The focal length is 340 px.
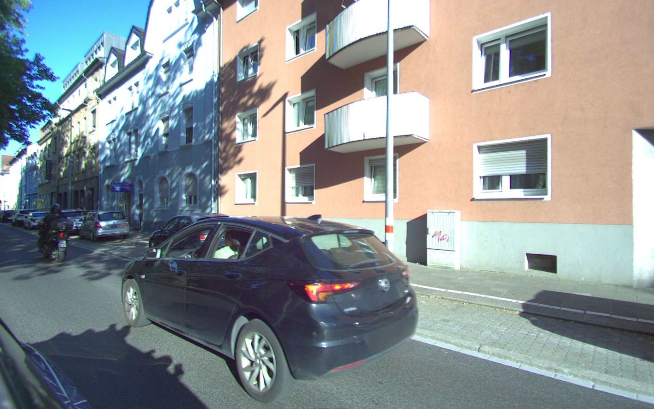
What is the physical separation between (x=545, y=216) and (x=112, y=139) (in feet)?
98.5

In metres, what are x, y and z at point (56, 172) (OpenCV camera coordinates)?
(-33.25, -3.74, 42.47)

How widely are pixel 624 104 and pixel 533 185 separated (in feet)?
7.15

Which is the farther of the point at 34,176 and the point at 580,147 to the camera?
the point at 34,176

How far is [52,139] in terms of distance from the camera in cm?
4364

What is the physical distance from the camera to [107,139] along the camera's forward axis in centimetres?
2840

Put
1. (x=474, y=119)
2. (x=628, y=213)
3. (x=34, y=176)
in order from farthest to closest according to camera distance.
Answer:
(x=34, y=176) → (x=474, y=119) → (x=628, y=213)

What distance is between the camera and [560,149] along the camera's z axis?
23.7 ft

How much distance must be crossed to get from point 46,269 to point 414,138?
1017 centimetres

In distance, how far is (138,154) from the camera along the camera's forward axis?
23.6 m

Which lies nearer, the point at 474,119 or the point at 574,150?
the point at 574,150

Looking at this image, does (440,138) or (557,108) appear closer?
(557,108)

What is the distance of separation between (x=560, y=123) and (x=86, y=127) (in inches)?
1562

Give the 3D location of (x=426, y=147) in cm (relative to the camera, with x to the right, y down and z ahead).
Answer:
(286, -149, 925)

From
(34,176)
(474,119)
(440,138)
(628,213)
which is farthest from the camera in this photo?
(34,176)

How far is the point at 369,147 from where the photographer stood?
34.3 ft

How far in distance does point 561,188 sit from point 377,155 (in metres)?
4.77

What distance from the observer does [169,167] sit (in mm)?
20250

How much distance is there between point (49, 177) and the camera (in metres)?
43.2

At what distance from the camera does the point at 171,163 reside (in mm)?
20030

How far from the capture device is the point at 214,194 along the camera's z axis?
660 inches

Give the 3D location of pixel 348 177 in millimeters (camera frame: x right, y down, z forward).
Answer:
(876, -826, 11048)

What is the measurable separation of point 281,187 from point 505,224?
7.99 m
